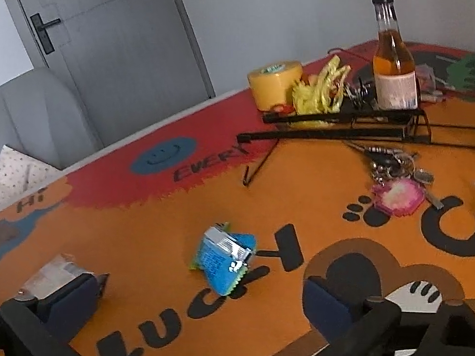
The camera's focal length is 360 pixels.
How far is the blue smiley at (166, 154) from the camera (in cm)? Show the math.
Physical span ≈ 9.3 cm
Opposite edges: (132, 170), (195, 141)
Apparent span = sqrt((195 - 132)^2 + (170 - 141)^2) = 69 px
Distance from the camera = focal length * physical span / apparent span = 360 * 9.3 / 69 = 48.5 cm
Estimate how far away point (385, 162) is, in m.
0.290
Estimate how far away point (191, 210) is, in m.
0.347
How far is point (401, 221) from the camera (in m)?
0.241
